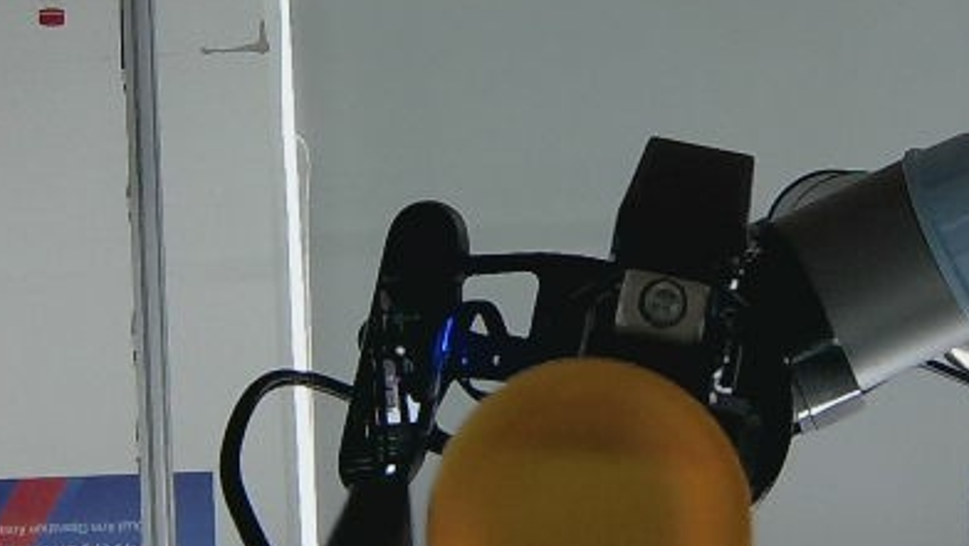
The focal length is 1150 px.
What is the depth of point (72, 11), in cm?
258.6
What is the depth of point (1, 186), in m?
2.579
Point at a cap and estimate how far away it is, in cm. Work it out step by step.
Position in the image: (587, 529)
Endpoints: (428, 529), (750, 529)
Size in pixels = 750 - 428 = 322 px
True size ~ 4.1 cm
Depth = focal length * true size / size in pixels = 1150 * 4.1 / 322 = 14.6 cm
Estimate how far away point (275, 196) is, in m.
2.584
